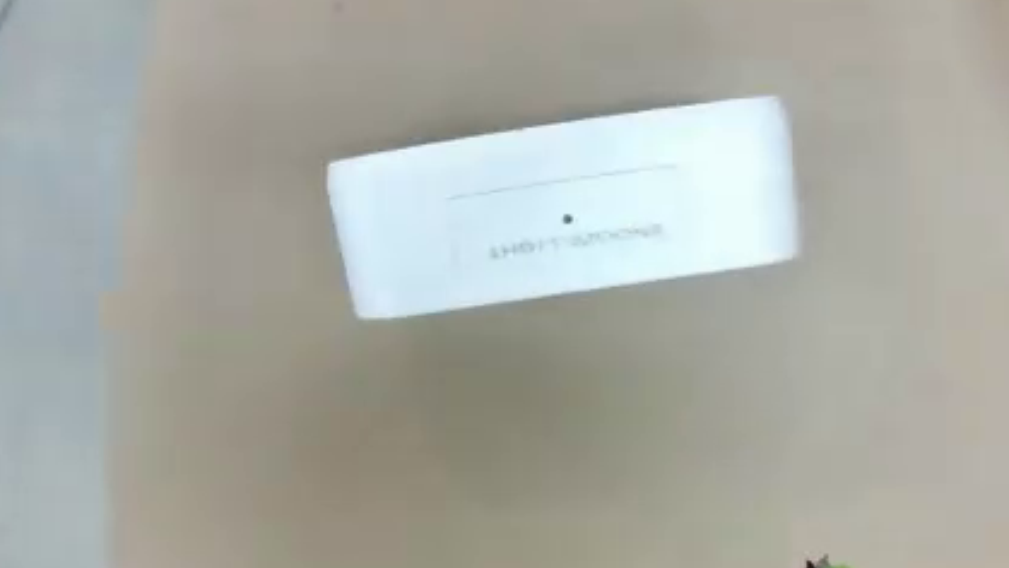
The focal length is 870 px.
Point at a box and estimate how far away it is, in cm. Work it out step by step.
Position in the image: (562, 208)
Endpoints: (338, 241), (793, 175)
Apparent size = sqrt((793 - 338)**2 + (241 - 175)**2) = 460 px
Actual size ~ 13.4 cm
Depth = focal length * actual size / apparent size = 870 * 13.4 / 460 = 25.3 cm
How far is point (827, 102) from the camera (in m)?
0.30
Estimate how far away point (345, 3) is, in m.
0.31
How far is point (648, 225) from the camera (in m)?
0.24
